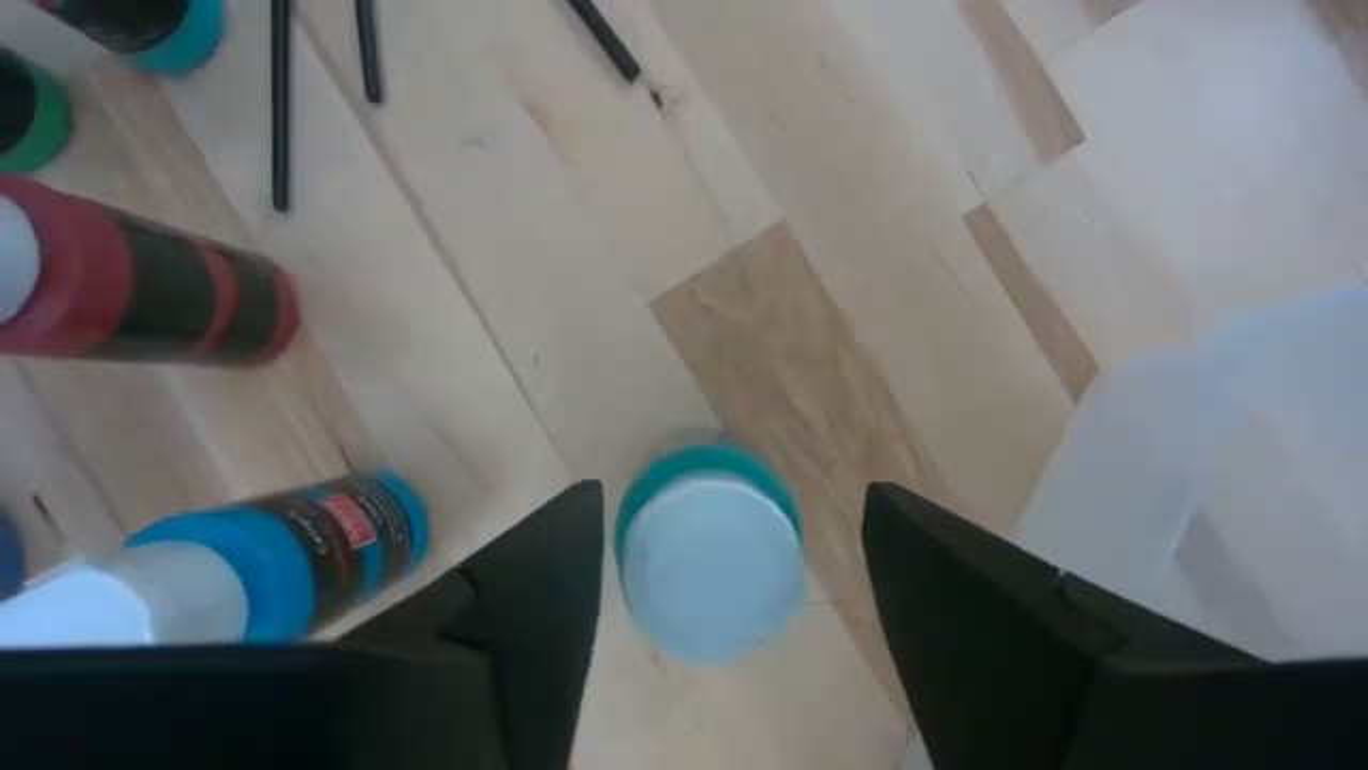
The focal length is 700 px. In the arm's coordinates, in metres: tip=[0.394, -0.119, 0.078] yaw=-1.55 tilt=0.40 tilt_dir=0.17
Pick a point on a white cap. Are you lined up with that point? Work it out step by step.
White cap: at (710, 561)
Going straight down, the gripper lands at: (753, 512)
Error right in the image ≈ -0.006 m
Error up in the image ≈ -0.006 m
Image right, in the arm's axes = (cos(yaw), sin(yaw)) = (cos(-1.55), sin(-1.55)) = (0.021, -1.000)
Image up, in the arm's axes = (-sin(yaw), cos(yaw)) = (1.000, 0.021)
Move = error right × image right + error up × image up = -0.006 × (0.021, -1.000) + (-0.006) × (1.000, 0.021) = (-0.006, 0.006) m
Target = tip + move = (0.394, -0.119) + (-0.006, 0.006) = (0.388, -0.113) m
Distance to move = √((-0.006)² + 0.006²) = 0.008 m
Lined up (within 0.02 m)? 0.008 < 0.02, so yes
